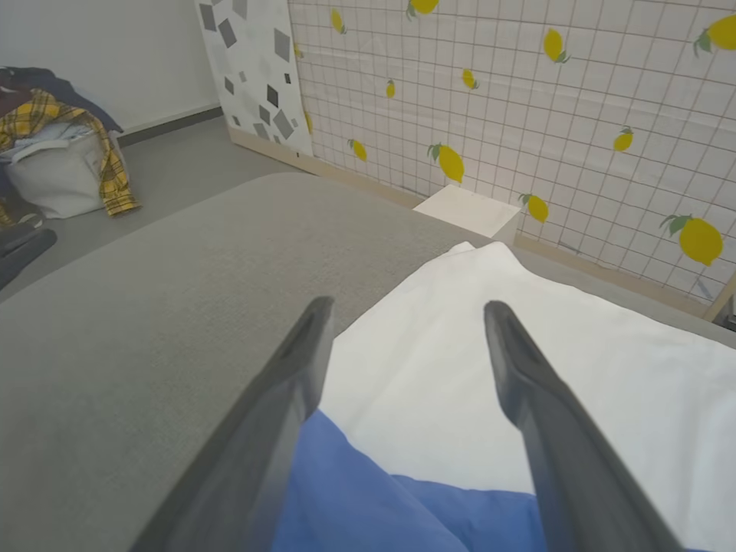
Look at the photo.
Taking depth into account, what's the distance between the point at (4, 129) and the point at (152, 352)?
1.416 m
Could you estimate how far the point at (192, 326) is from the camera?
0.378 m
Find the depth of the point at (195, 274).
0.443 m
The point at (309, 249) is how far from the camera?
0.461 m
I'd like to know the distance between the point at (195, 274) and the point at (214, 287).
0.039 m
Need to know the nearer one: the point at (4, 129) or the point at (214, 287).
The point at (214, 287)
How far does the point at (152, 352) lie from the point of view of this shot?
0.359 m
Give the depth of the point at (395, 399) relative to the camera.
0.291 m
